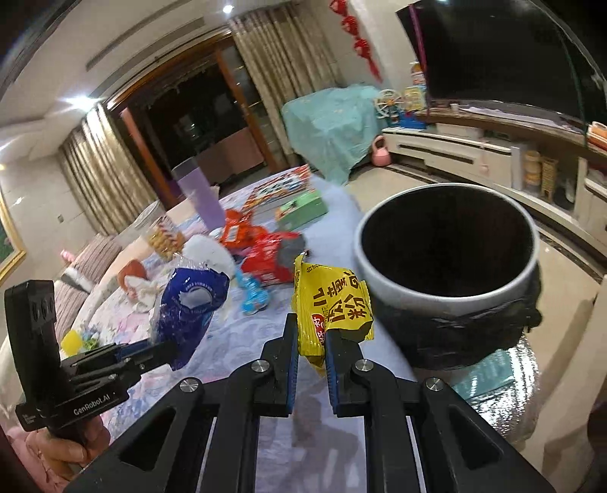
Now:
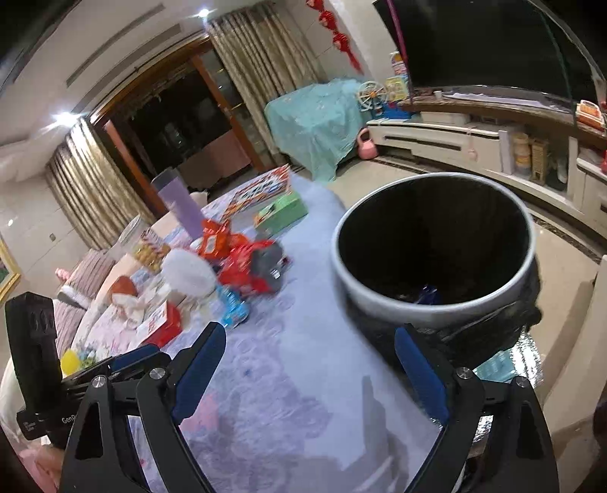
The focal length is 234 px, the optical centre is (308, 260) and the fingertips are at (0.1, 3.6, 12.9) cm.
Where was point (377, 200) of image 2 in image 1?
[398, 202]
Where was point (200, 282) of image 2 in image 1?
[220, 269]
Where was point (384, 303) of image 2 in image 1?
[403, 293]
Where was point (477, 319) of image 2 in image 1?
[483, 312]
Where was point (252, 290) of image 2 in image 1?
[273, 279]
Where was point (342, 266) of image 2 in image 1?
[365, 260]
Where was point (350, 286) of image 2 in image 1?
[372, 278]
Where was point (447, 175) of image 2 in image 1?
[461, 185]
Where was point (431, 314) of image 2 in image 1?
[444, 304]
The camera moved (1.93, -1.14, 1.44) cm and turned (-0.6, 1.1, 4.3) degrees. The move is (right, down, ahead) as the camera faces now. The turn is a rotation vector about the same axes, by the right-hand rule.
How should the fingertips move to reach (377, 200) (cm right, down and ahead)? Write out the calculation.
Same point in image 1: (398, 202)
Lens distortion: too large to triangulate
Depth ≈ 26.5 cm
Right of the camera ≈ 8.2 cm
Down from the camera ≈ -7.2 cm
Offset = (right, down, depth) − fingertips = (8.2, -7.2, 26.5) − (0.1, 3.6, 12.9) = (8.1, -10.8, 13.6) cm
Is that point where the fingertips would close? no
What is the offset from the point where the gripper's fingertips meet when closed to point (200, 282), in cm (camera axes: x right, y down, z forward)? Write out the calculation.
Same point in image 1: (220, 269)
Lens distortion: too large to triangulate
Depth ≈ 29.9 cm
Right of the camera ≈ -15.1 cm
Down from the camera ≈ 3.1 cm
Offset = (right, down, depth) − fingertips = (-15.1, 3.1, 29.9) − (0.1, 3.6, 12.9) = (-15.2, -0.5, 17.0) cm
Is that point where the fingertips would close? no
